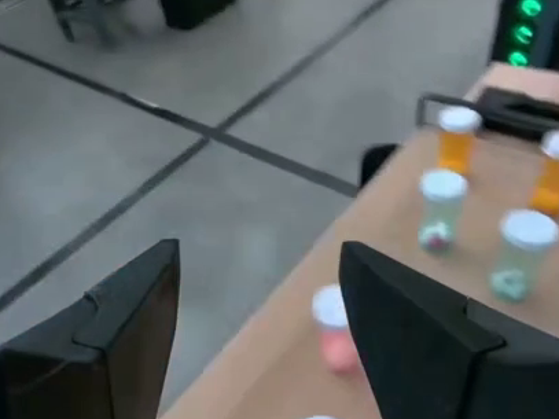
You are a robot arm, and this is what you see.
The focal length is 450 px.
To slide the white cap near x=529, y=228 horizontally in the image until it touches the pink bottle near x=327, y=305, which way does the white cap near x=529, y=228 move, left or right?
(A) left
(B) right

(A)

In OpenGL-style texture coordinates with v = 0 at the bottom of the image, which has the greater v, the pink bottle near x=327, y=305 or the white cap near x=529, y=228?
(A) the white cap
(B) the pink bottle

(A)

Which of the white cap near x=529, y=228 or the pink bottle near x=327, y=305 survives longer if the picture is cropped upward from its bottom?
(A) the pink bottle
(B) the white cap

(B)

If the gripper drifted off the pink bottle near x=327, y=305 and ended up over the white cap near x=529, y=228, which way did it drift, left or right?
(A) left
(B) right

(B)

